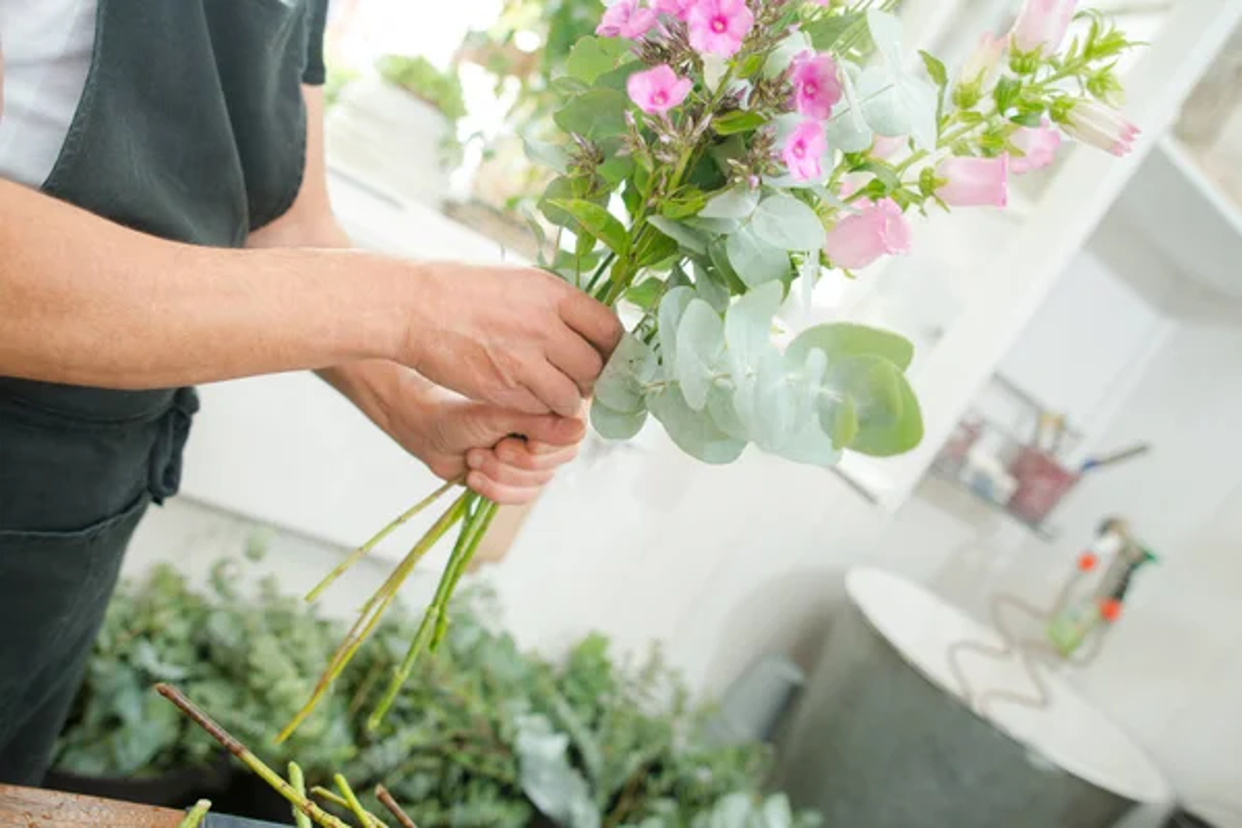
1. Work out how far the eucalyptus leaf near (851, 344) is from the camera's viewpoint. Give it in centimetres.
59.2
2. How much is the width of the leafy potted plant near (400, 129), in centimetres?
18.1
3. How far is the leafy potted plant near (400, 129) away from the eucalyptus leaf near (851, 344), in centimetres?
107.3
